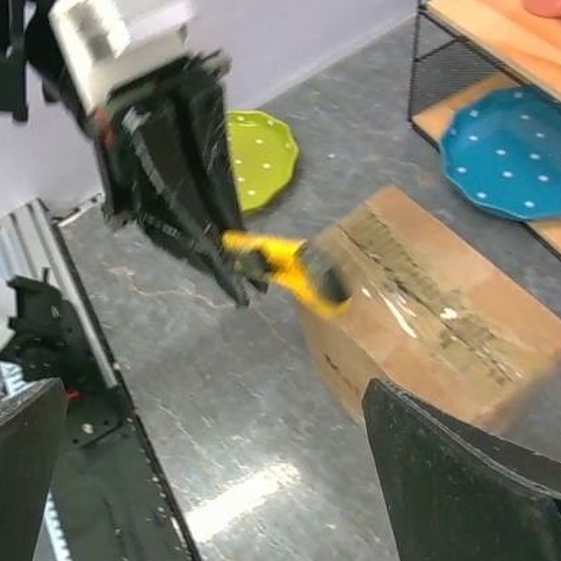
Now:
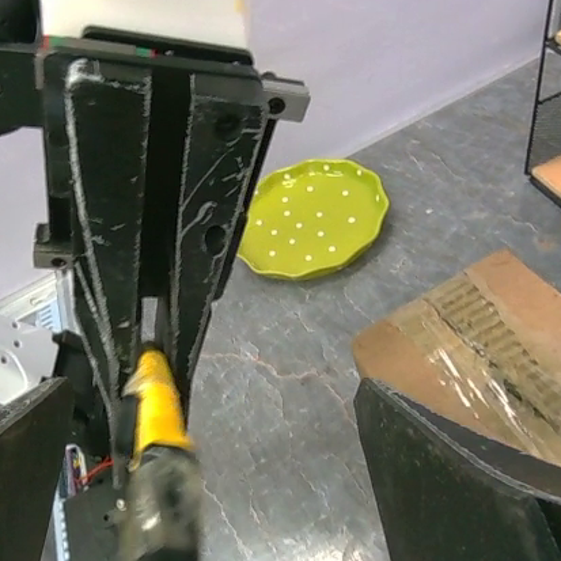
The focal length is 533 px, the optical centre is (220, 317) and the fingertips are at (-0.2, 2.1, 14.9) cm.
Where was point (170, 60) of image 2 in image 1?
[165, 83]
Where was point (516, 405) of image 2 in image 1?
[404, 295]
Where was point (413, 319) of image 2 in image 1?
[329, 241]
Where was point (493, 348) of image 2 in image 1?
[387, 257]
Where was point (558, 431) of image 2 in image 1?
[431, 310]
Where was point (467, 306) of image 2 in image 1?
[368, 228]
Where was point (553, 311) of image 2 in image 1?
[427, 229]
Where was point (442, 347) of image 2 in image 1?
[350, 259]
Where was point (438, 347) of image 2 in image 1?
[347, 259]
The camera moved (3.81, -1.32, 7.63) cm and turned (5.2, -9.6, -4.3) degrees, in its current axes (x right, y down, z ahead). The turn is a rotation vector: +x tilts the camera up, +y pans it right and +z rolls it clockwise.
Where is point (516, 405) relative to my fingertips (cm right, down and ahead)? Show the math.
Match in image 1: (404, 295)
Lens distortion: small
Corrected for the turn = (404, 295) rotated by (-5.2, 9.6, 4.3) degrees = (511, 362)
Shift in y = 362 - 405 = -43 px
Pixels from centre = 362 - 317 = 45 px
Depth = (focal length × move down - pixels from centre × move ahead) / shift = (533 × (-1.32) - 45 × 7.63) / (-43) = (-703.56 - 343.35) / (-43) = -1046.91 / (-43) = 24.3 cm
Right of the camera ≈ 13.6 cm
Down from the camera ≈ 4.1 cm
From the fingertips = (right, down, depth) - fingertips = (13.6, 4.1, 24.3) - (-0.2, 2.1, 14.9) = (13.8, 2.0, 9.4) cm
Is that point where the fingertips would close? no
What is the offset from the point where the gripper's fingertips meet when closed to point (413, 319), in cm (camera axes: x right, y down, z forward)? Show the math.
Match in image 1: (329, 241)
Lens distortion: small
Corrected for the turn = (329, 241) rotated by (-5.2, 9.6, 4.3) degrees = (429, 299)
Shift in y = 299 - 319 = -20 px
Pixels from centre = 299 - 317 = -18 px
Depth = (focal length × move down - pixels from centre × move ahead) / shift = (533 × (-1.32) - (-18) × 7.63) / (-20) = (-703.56 - (-137.34)) / (-20) = -566.22 / (-20) = 28.3 cm
Right of the camera = (x - centre x) × depth / focal length = (413 - 220) × 28.3 / 533 = 10.2 cm
Down from the camera = (y - centre y) × depth / focal length = (319 - 317) × 28.3 / 533 = 0.1 cm
From the fingertips = (right, down, depth) - fingertips = (10.2, 0.1, 28.3) - (-0.2, 2.1, 14.9) = (10.4, -2.0, 13.4) cm
Is that point where the fingertips would close? no
